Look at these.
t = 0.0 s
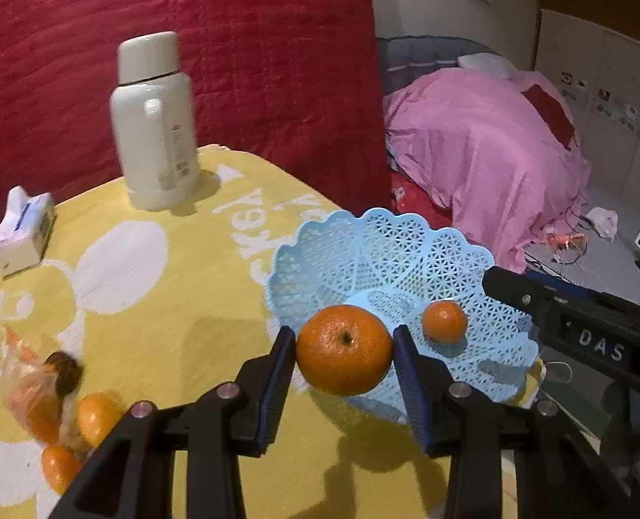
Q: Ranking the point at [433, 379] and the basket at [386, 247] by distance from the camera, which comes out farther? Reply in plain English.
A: The basket at [386, 247], I'd say.
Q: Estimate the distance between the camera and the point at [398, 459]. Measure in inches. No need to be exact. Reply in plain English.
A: The point at [398, 459] sits about 6 in away.
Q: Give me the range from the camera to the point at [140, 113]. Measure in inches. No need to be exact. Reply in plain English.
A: About 11 in.
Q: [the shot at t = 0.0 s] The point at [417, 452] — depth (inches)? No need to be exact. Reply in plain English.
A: Its depth is about 7 in.
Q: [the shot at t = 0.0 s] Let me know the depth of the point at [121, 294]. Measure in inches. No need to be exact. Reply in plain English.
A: The point at [121, 294] sits about 10 in away.
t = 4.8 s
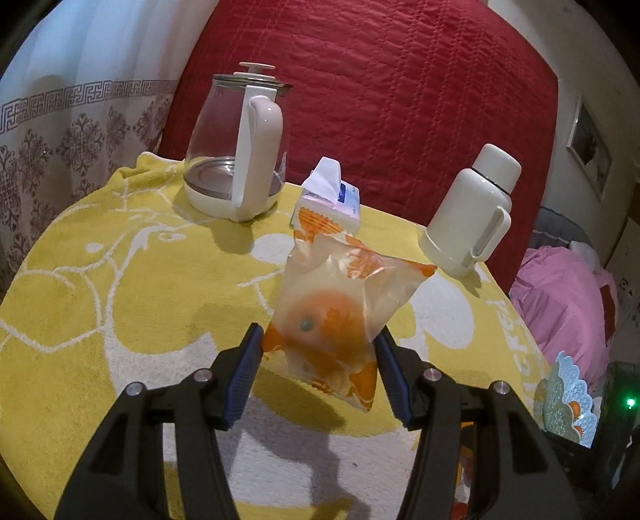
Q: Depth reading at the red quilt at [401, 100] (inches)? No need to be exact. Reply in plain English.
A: 28 in, roughly.
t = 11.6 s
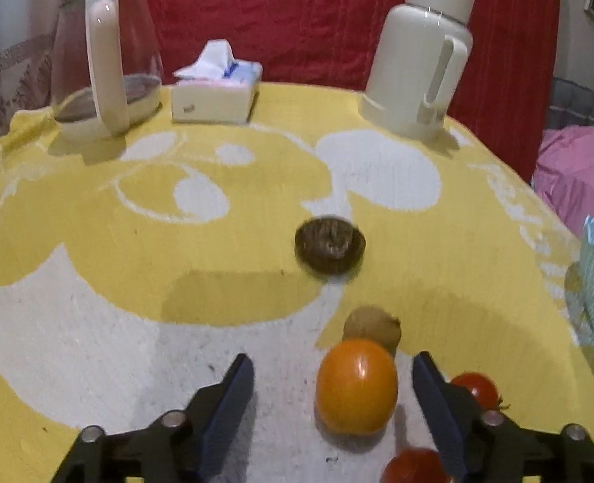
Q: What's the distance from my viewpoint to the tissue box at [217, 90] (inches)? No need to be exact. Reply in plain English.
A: Its depth is about 12 in.
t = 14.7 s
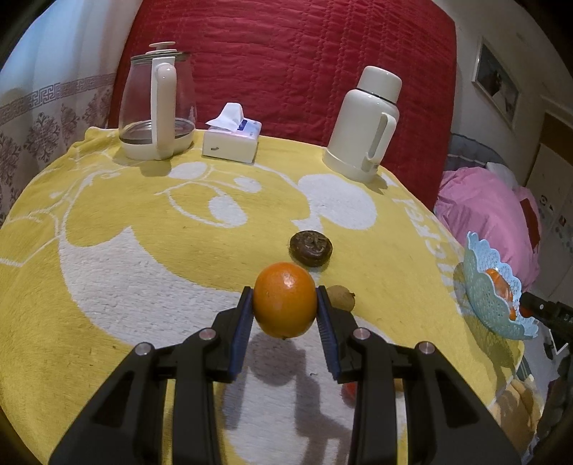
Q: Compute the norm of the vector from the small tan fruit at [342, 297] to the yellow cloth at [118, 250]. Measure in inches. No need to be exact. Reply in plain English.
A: The distance is about 8 in.
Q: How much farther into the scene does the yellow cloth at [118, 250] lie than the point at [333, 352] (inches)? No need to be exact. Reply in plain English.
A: About 4 in further away.
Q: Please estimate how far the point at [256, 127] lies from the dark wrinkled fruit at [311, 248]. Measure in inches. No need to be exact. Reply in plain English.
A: Looks like 12 in.
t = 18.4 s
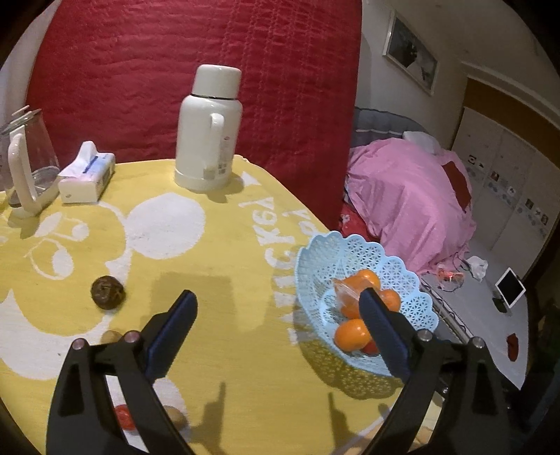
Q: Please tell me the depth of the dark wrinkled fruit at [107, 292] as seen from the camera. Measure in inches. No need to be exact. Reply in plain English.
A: Looks like 7 in.
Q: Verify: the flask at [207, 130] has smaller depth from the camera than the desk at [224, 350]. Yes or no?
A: No.
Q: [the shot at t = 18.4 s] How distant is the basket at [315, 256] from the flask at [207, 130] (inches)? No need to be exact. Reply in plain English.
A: Close to 11 in.
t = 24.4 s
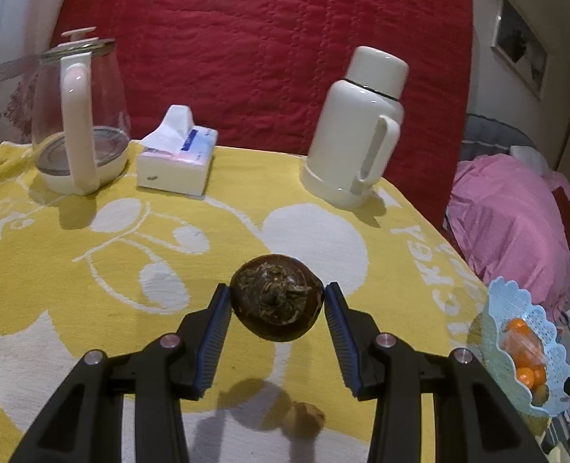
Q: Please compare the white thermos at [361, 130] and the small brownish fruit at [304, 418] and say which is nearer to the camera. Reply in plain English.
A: Pretty sure it's the small brownish fruit.
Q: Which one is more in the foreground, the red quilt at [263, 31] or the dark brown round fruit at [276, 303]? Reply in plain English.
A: Going with the dark brown round fruit.
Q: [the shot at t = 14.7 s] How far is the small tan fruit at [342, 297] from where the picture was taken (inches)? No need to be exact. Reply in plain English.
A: I'd estimate 7 in.
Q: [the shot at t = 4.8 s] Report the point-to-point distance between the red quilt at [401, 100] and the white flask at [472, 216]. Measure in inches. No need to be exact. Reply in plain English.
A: Roughly 25 in in a straight line.
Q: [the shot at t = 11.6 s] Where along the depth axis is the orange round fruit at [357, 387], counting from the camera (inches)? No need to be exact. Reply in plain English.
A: Estimated at 4 in.
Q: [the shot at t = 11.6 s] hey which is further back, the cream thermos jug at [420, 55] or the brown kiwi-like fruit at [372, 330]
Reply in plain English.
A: The cream thermos jug is the more distant one.
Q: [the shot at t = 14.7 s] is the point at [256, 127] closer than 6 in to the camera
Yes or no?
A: No.
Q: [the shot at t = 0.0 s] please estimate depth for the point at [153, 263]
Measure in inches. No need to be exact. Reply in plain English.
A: Roughly 12 in from the viewpoint.
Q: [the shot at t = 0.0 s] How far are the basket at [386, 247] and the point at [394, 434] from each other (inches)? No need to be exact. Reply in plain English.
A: 7 in
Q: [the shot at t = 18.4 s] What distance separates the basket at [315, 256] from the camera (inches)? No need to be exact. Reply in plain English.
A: Maybe 11 in.
